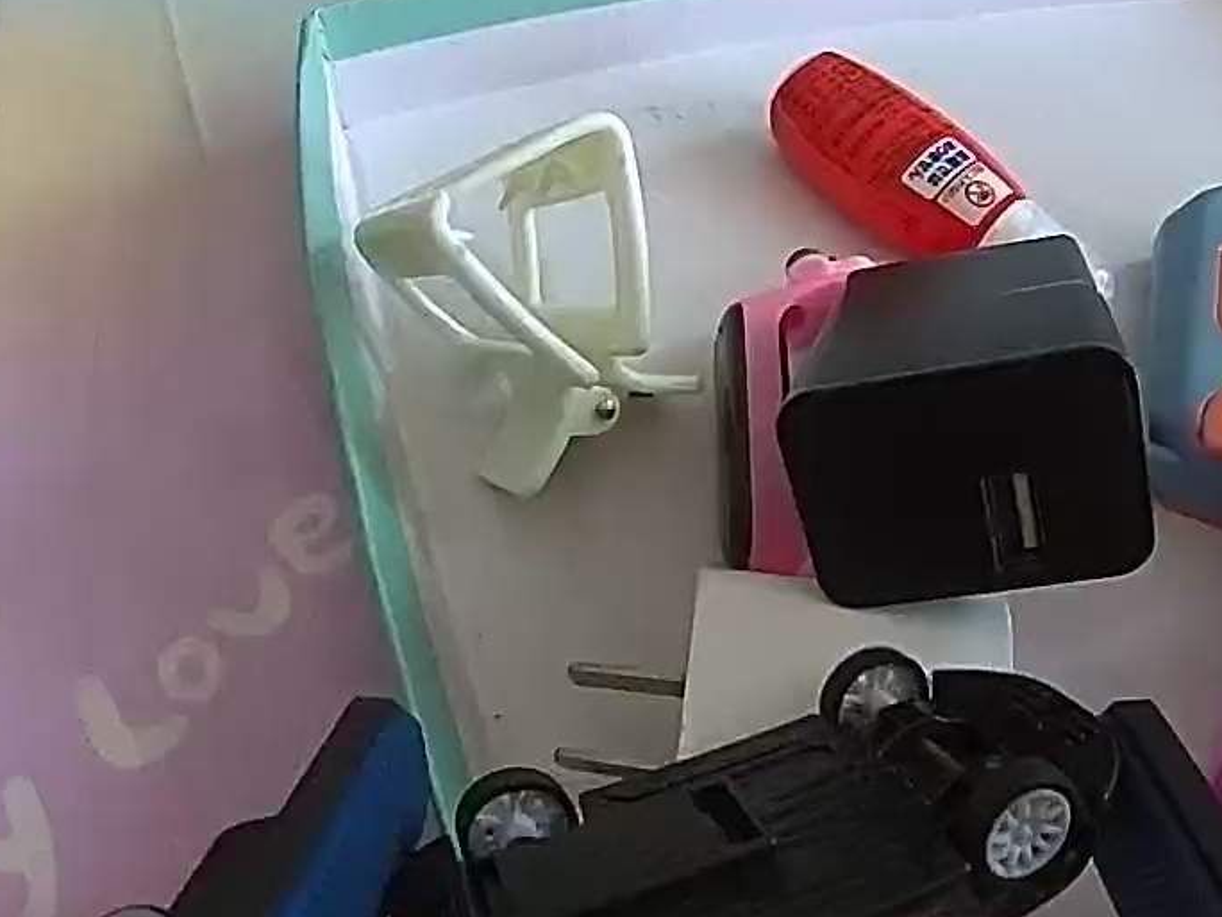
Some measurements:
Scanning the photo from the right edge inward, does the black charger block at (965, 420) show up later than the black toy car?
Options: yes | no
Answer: no
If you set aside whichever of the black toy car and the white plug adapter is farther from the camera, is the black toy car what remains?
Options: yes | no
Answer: yes
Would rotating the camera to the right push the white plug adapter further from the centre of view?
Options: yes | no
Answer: no
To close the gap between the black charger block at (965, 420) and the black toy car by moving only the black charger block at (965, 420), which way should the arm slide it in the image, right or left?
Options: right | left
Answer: left
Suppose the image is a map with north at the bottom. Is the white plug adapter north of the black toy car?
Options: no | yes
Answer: no
